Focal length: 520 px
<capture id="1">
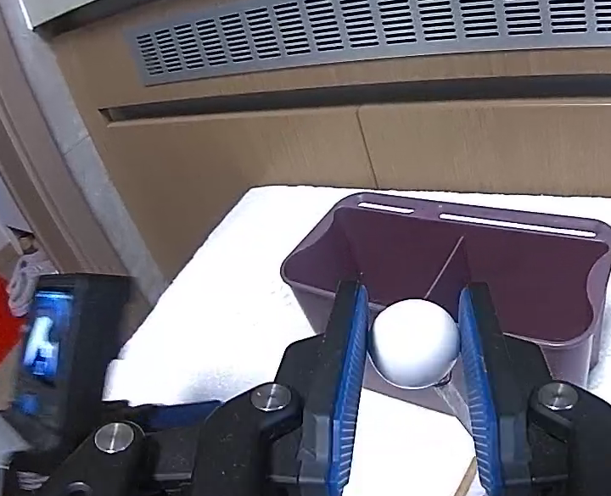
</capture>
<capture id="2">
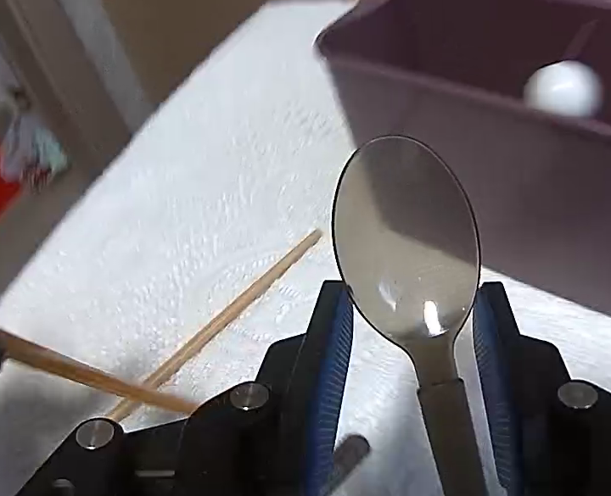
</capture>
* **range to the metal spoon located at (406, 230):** 14.2 centimetres.
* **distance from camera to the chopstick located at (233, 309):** 26.3 centimetres.
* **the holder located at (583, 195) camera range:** 15.6 centimetres.
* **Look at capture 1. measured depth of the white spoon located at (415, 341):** 11.7 centimetres.
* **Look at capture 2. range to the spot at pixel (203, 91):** 40.4 centimetres.
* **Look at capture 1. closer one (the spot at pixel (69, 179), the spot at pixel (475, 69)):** The spot at pixel (475, 69).
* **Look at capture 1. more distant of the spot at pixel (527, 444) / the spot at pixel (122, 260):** The spot at pixel (122, 260).
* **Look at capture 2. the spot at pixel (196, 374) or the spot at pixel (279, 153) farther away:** The spot at pixel (279, 153).
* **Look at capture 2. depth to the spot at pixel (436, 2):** 21.2 centimetres.
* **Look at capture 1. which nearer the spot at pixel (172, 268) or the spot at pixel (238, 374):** The spot at pixel (238, 374).
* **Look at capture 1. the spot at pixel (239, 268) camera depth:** 52.5 centimetres.
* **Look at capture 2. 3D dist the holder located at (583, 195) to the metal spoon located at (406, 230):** 6.7 centimetres.
